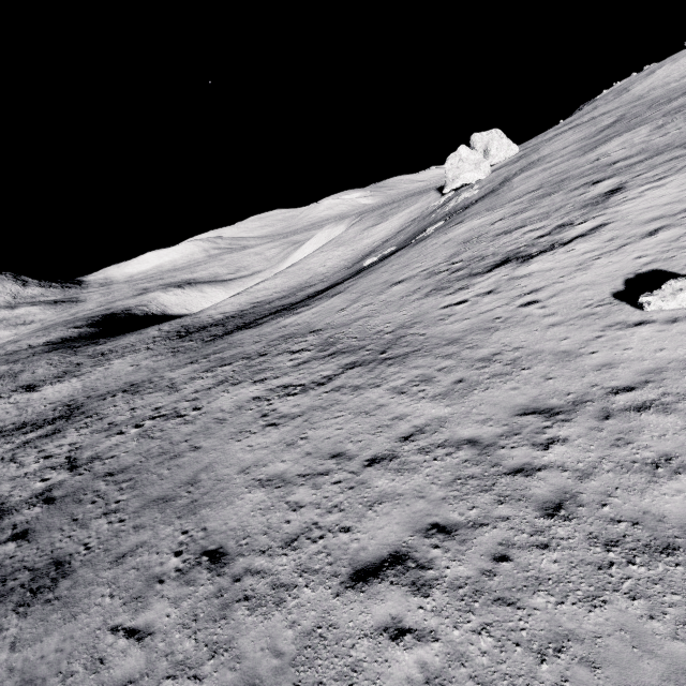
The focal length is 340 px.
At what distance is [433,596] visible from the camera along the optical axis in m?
6.10

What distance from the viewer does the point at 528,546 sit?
6.21m

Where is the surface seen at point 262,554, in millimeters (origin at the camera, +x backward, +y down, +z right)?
(-8398, 5183, -1982)

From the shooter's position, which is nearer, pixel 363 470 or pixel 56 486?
pixel 363 470

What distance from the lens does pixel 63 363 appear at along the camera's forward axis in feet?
175

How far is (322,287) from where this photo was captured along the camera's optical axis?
148 ft

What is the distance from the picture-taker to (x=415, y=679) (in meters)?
5.21

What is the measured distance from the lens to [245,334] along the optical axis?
32969mm

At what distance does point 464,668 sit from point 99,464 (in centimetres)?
1803

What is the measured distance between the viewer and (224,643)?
679cm

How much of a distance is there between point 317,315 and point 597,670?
2360 cm

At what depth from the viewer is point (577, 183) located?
76.3ft

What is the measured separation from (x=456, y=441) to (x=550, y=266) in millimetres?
10760

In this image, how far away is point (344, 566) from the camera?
23.9ft

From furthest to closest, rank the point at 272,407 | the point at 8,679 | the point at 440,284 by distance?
1. the point at 440,284
2. the point at 272,407
3. the point at 8,679

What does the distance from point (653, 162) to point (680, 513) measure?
23647 mm

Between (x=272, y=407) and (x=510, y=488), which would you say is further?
(x=272, y=407)

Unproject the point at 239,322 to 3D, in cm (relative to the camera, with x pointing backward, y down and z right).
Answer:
(-4494, -274, -1355)

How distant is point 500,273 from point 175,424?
723 inches

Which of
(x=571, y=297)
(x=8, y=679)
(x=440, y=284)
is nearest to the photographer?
(x=8, y=679)

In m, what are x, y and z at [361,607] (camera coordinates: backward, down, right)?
(-6.42, 4.94, 0.35)

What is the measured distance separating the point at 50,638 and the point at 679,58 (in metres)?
123

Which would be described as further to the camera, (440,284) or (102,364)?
(102,364)
